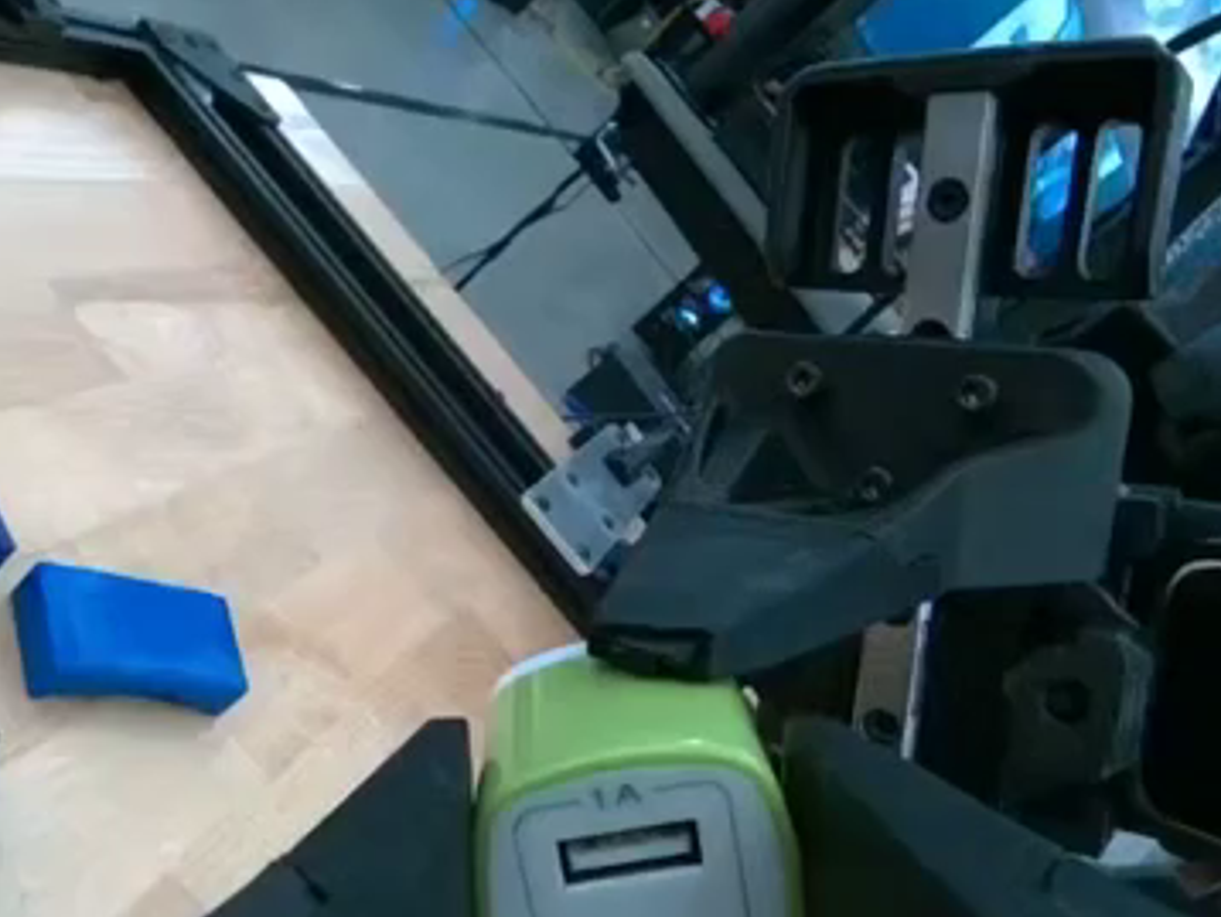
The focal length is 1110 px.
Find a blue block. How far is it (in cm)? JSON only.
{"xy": [121, 635], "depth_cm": 30.0}
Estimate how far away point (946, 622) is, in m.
0.17
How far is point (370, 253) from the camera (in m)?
0.59
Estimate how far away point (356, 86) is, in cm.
357.3
